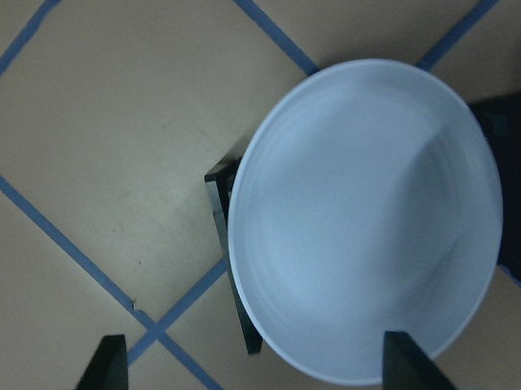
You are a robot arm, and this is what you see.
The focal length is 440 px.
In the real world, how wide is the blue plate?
roughly 16.7 cm

